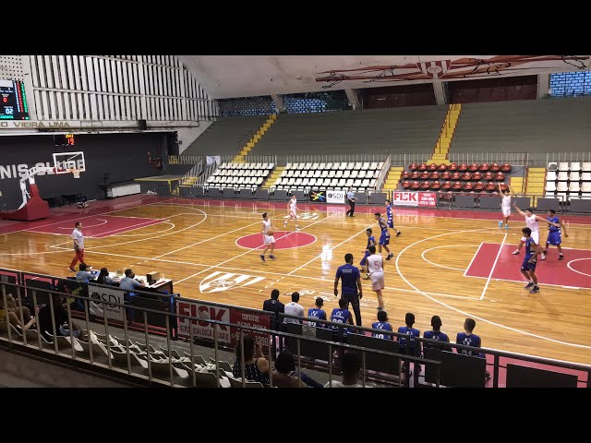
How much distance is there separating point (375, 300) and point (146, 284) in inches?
208

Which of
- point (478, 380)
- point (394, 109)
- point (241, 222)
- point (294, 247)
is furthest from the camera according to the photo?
point (394, 109)

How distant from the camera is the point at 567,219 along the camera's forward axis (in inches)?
795

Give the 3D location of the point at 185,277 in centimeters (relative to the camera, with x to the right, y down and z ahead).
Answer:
(-309, 157, 1341)

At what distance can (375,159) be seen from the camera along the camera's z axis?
1163 inches

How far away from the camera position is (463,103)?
31.9m

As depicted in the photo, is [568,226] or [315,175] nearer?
[568,226]

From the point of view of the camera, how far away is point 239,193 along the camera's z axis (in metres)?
28.9

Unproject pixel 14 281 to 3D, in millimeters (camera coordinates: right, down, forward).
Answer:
(-5556, 1177, 9445)

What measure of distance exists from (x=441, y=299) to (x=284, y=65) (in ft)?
76.2

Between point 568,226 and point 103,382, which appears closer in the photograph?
point 103,382

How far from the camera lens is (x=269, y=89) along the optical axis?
1389 inches

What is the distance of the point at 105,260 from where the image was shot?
1541cm

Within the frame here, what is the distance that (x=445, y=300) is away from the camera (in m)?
11.1

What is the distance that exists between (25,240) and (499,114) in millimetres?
26862

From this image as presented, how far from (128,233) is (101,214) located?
597 cm

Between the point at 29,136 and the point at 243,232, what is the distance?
15.0 m

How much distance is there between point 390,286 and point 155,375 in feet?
24.4

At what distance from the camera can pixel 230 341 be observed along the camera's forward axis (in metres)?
7.70

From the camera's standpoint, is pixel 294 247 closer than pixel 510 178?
Yes

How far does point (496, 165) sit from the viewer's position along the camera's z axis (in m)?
25.5

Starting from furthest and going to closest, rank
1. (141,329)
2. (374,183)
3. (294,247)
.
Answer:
(374,183) → (294,247) → (141,329)

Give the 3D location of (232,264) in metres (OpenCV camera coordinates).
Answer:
(-1.93, 1.31, 14.60)
